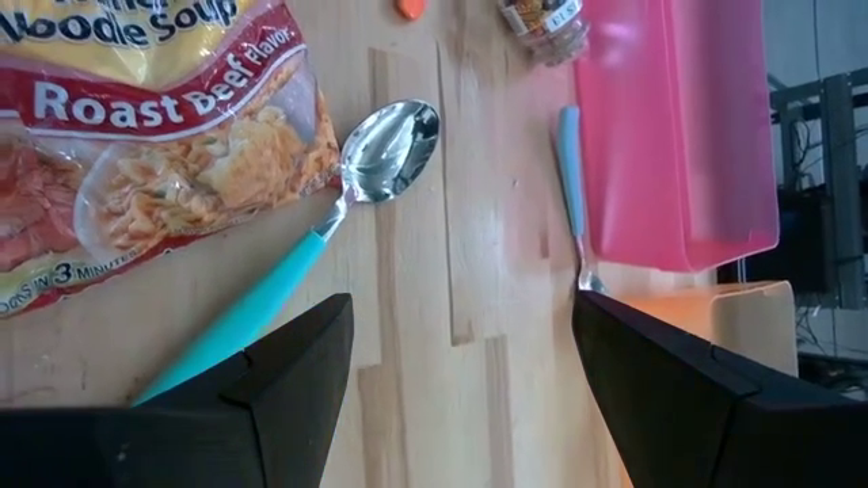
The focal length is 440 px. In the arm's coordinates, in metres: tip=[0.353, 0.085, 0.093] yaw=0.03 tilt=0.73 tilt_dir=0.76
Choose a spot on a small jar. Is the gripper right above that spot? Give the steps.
Small jar: pixel (549, 27)
Where the gripper would land: (321, 302)
Error right in the image ≈ 0.122 m
Error up in the image ≈ 0.156 m
Image right, in the arm's axes = (cos(yaw), sin(yaw)) = (cos(0.03), sin(0.03)) = (1.000, 0.030)
Image up, in the arm's axes = (-sin(yaw), cos(yaw)) = (-0.030, 1.000)
Move = error right × image right + error up × image up = 0.122 × (1.000, 0.030) + 0.156 × (-0.030, 1.000) = (0.117, 0.160) m
New position = tip + move = (0.353, 0.085) + (0.117, 0.160) = (0.470, 0.245) m
Length of the move = √(0.117² + 0.160²) = 0.198 m
Lined up (within 0.02 m)? 0.198 ≥ 0.02, so no
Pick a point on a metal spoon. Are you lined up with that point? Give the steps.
Metal spoon: pixel (389, 144)
Where the gripper would land: (321, 302)
Error right in the image ≈ 0.024 m
Error up in the image ≈ 0.072 m
Image right, in the arm's axes = (cos(yaw), sin(yaw)) = (cos(0.03), sin(0.03)) = (1.000, 0.030)
Image up, in the arm's axes = (-sin(yaw), cos(yaw)) = (-0.030, 1.000)
Move = error right × image right + error up × image up = 0.024 × (1.000, 0.030) + 0.072 × (-0.030, 1.000) = (0.022, 0.073) m
New position = tip + move = (0.353, 0.085) + (0.022, 0.073) = (0.375, 0.158) m
Length of the move = √(0.022² + 0.073²) = 0.076 m
Lined up (within 0.02 m)? 0.076 ≥ 0.02, so no
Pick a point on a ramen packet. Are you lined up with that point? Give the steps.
Ramen packet: pixel (167, 133)
Where the gripper would land: (321, 302)
Error right in the image ≈ -0.064 m
Error up in the image ≈ 0.052 m
Image right, in the arm's axes = (cos(yaw), sin(yaw)) = (cos(0.03), sin(0.03)) = (1.000, 0.030)
Image up, in the arm's axes = (-sin(yaw), cos(yaw)) = (-0.030, 1.000)
Move = error right × image right + error up × image up = -0.064 × (1.000, 0.030) + 0.052 × (-0.030, 1.000) = (-0.066, 0.050) m
New position = tip + move = (0.353, 0.085) + (-0.066, 0.050) = (0.287, 0.135) m
Length of the move = √((-0.066)² + 0.050²) = 0.083 m
Lined up (within 0.02 m)? 0.083 ≥ 0.02, so no
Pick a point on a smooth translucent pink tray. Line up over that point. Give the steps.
Smooth translucent pink tray: pixel (670, 72)
Where the gripper would land: (321, 302)
Error right in the image ≈ 0.189 m
Error up in the image ≈ 0.134 m
Image right, in the arm's axes = (cos(yaw), sin(yaw)) = (cos(0.03), sin(0.03)) = (1.000, 0.030)
Image up, in the arm's axes = (-sin(yaw), cos(yaw)) = (-0.030, 1.000)
Move = error right × image right + error up × image up = 0.189 × (1.000, 0.030) + 0.134 × (-0.030, 1.000) = (0.185, 0.140) m
New position = tip + move = (0.353, 0.085) + (0.185, 0.140) = (0.538, 0.225) m
Length of the move = √(0.185² + 0.140²) = 0.232 m
Lined up to begin with (within 0.02 m)? 0.232 ≥ 0.02, so no
